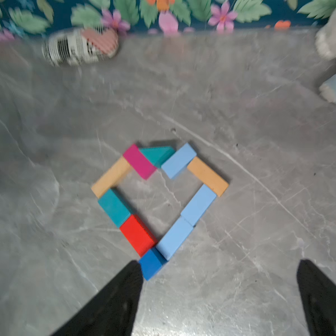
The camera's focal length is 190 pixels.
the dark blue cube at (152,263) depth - 0.296 metres
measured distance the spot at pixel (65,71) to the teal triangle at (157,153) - 0.299 metres
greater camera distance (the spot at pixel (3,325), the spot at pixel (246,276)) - the spot at pixel (3,325)
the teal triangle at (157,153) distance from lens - 0.334 metres
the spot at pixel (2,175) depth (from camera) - 0.444 metres
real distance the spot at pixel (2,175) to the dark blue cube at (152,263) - 0.345 metres
